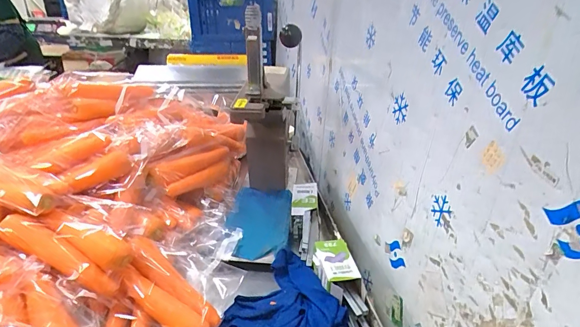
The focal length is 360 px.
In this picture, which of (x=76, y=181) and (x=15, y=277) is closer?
(x=15, y=277)

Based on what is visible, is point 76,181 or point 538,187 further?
point 76,181

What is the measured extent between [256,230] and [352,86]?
0.38 m

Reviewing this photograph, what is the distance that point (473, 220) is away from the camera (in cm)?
43.6

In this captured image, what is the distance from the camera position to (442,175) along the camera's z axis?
49.6 cm

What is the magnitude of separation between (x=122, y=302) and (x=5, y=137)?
1.413 feet

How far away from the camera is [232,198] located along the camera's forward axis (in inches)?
33.61

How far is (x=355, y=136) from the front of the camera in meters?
0.80

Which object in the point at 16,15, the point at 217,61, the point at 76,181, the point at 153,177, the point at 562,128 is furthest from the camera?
the point at 16,15

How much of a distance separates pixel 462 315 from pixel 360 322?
168mm

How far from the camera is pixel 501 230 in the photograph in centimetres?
39.0

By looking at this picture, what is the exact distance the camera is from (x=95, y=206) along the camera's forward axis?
0.63 meters

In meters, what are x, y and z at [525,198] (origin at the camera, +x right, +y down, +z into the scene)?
(0.234, 0.035, 0.360)

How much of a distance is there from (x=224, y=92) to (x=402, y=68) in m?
0.63

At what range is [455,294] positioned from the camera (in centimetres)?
47.2

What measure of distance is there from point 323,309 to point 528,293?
313 millimetres

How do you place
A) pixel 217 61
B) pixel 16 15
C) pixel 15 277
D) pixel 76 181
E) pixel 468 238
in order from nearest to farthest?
pixel 468 238 → pixel 15 277 → pixel 76 181 → pixel 217 61 → pixel 16 15

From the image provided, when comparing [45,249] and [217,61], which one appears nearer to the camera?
[45,249]

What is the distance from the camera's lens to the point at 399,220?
616mm

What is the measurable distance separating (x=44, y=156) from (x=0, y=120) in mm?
106

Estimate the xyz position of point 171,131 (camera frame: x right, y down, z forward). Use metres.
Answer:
(-0.272, -0.074, 0.831)

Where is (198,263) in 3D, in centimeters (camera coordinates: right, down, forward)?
(-16.1, 17.5, 63.7)

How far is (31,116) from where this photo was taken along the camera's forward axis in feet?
2.32
